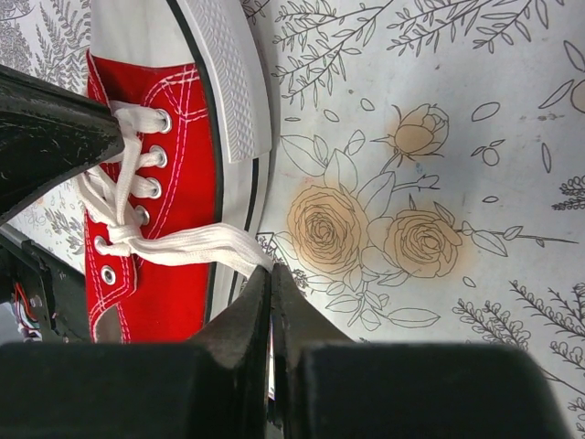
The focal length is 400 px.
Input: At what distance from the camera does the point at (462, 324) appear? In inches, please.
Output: 5.7 in
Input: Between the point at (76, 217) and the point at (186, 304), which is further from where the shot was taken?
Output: the point at (76, 217)
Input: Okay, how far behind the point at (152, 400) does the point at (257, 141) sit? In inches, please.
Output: 5.2 in
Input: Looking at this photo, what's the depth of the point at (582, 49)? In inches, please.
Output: 4.2 in
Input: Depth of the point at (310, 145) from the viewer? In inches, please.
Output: 6.5 in
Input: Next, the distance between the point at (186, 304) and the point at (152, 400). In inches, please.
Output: 6.5 in
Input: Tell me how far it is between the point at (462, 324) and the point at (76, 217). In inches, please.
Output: 11.8 in
